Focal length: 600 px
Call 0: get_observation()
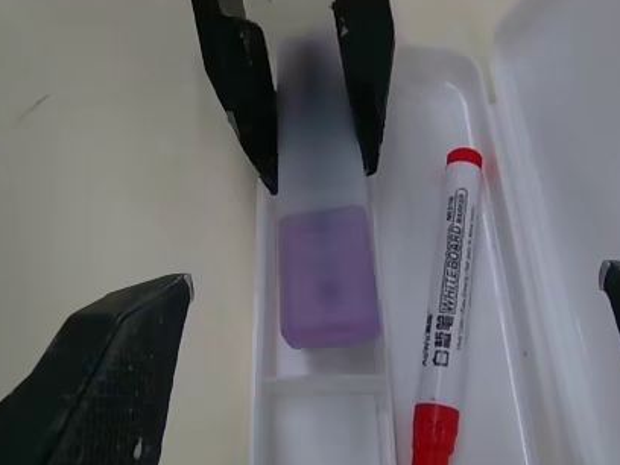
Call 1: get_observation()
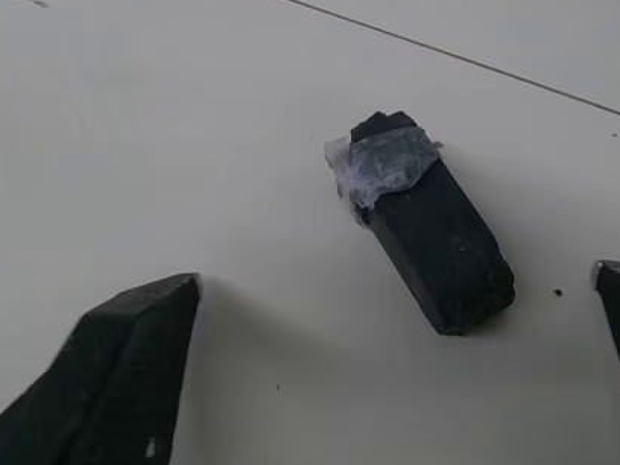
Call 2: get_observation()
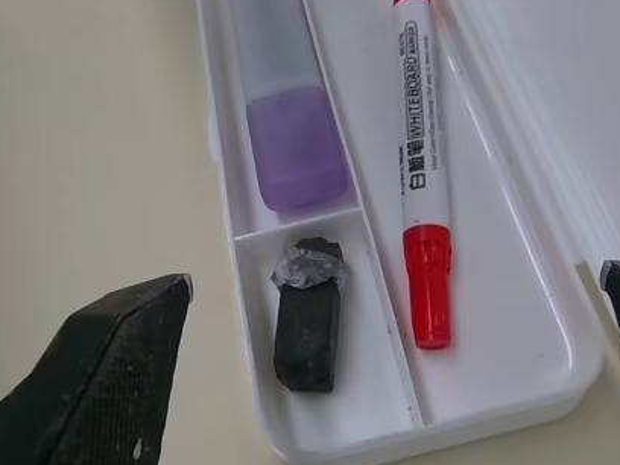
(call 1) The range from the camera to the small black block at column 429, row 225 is 10.1 cm.
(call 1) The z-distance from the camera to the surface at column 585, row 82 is 12.6 cm.
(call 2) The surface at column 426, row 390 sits 15.4 cm from the camera.
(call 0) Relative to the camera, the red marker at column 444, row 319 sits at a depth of 18.6 cm.
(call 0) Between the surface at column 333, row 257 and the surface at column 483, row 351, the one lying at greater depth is the surface at column 483, row 351.
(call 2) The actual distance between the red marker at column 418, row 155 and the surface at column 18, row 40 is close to 17.0 cm.
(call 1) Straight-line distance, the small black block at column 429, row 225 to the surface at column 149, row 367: 5.0 cm.
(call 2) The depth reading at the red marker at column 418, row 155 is 17.3 cm.
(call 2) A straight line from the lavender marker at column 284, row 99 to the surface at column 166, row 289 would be 10.7 cm long.
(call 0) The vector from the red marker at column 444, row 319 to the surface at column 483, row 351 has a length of 2.0 cm.
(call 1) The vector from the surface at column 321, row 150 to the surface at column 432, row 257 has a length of 3.4 cm.
